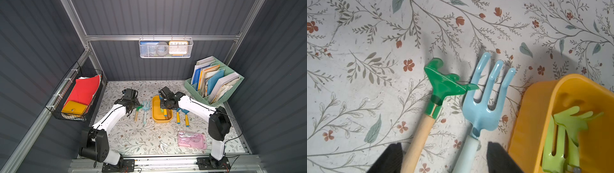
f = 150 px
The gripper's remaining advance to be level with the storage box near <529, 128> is 9 cm.
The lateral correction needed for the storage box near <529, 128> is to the right.
